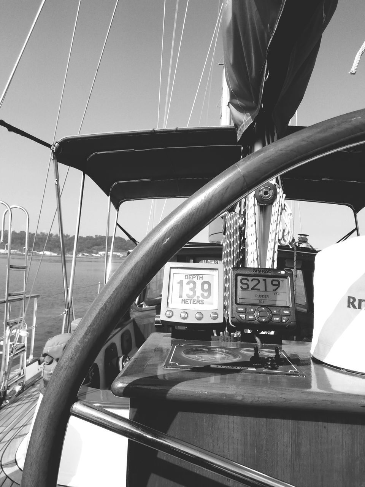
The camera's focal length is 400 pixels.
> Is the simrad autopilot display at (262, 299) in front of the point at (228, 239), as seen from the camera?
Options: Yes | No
Yes
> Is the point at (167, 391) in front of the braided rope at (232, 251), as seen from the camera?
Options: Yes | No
Yes
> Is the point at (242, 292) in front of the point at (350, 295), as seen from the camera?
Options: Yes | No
No
